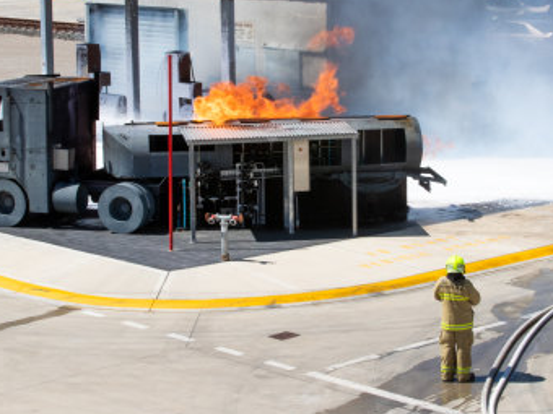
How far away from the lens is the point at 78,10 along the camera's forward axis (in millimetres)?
56766

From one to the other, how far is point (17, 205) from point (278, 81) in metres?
8.73

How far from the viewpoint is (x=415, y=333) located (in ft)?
57.8

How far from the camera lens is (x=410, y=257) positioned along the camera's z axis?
21.2 m

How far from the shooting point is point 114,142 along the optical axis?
73.4 ft

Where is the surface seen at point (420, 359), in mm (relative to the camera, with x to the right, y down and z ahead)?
(1714, 1820, 16553)

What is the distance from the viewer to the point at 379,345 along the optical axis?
17152mm

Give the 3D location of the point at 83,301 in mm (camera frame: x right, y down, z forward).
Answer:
(-2665, 1304, 19289)

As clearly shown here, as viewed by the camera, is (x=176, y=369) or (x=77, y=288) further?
(x=77, y=288)

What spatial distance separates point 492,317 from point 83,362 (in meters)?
5.42

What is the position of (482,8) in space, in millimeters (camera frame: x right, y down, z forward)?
(4954, -4778, 33318)

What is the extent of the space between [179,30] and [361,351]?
17157 mm

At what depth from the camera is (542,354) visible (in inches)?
659

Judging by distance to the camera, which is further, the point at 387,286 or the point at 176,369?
the point at 387,286

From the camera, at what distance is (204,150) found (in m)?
22.4

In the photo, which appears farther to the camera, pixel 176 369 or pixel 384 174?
pixel 384 174

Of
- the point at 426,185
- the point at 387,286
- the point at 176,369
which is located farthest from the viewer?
the point at 426,185

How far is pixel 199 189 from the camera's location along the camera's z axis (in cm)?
2241

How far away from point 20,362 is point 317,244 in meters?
6.56

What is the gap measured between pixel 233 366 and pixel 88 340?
7.07 feet

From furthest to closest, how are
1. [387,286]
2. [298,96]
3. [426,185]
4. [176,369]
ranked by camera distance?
1. [298,96]
2. [426,185]
3. [387,286]
4. [176,369]

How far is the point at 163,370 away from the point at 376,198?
7.78m

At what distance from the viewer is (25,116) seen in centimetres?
2230
